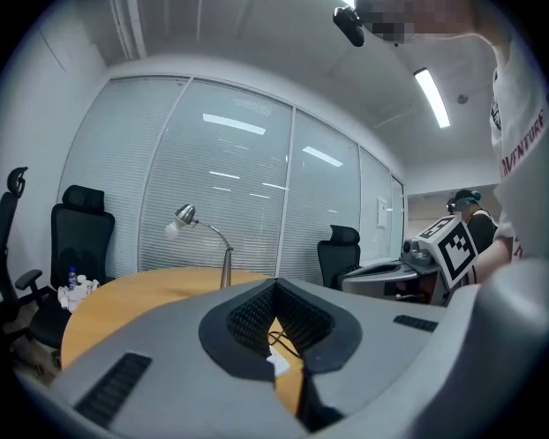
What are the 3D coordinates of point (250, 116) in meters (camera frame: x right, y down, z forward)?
(-0.221, -0.925, 1.003)

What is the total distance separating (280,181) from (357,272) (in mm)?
1011

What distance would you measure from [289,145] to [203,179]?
0.824m

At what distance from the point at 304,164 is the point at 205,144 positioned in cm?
88.0

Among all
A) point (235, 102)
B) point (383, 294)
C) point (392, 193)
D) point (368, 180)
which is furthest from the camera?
point (392, 193)

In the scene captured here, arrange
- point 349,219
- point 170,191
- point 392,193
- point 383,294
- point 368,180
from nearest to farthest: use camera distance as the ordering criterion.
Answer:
point 383,294 < point 170,191 < point 349,219 < point 368,180 < point 392,193

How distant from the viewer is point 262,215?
1.043 m

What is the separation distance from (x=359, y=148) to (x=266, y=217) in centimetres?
172.3

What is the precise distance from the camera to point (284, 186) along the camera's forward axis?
1.117 metres

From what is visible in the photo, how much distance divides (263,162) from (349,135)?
1463 millimetres

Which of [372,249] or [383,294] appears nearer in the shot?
[383,294]

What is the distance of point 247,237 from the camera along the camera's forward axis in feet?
3.272

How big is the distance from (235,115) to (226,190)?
2.298ft

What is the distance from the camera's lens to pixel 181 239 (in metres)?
0.817

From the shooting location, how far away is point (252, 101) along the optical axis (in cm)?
101.2

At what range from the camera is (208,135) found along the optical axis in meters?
0.878

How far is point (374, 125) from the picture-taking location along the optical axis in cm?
186.3

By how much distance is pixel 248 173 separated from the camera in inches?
39.39

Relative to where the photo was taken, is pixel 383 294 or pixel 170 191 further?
pixel 170 191

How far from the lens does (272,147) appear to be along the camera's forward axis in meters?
1.080

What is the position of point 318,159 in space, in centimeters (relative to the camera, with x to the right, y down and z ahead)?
(45.3, -61.7, 126.7)

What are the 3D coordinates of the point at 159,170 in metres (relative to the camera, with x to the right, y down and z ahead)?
(-0.829, -0.345, 0.747)
